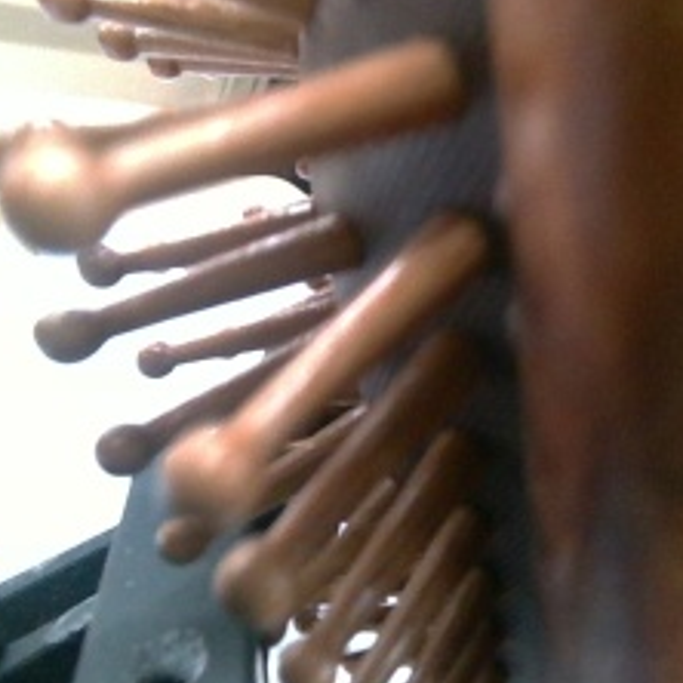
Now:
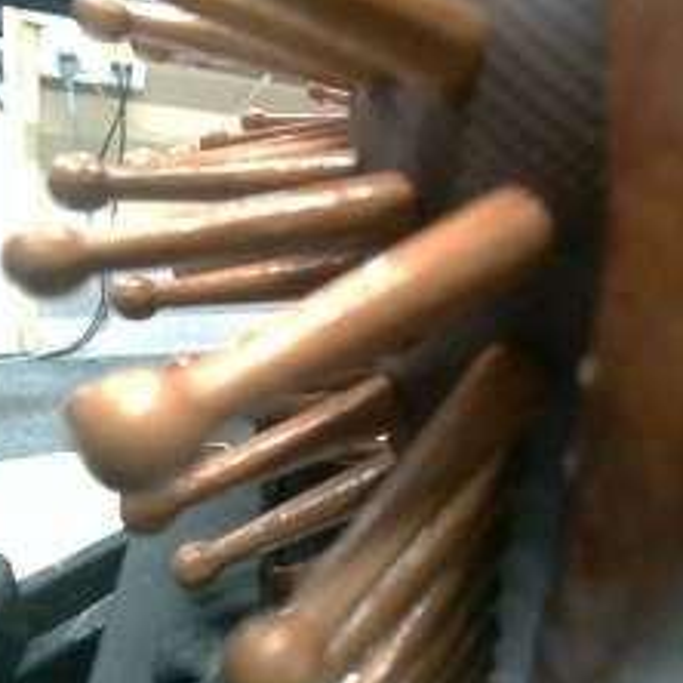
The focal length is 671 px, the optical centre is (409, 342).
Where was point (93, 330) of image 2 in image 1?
out of view
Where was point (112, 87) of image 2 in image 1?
out of view
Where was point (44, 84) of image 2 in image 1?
out of view
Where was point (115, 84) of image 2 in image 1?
out of view
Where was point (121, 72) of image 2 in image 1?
out of view
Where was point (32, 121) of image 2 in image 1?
out of view
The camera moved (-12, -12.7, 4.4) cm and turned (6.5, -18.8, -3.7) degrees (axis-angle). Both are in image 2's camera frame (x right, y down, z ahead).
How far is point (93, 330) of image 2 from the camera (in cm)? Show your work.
In image 1: out of view, so can't triangulate
Depth by eye ≈ 152.2 cm
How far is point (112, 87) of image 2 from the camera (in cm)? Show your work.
In image 1: out of view, so can't triangulate
Depth by eye ≈ 124.6 cm
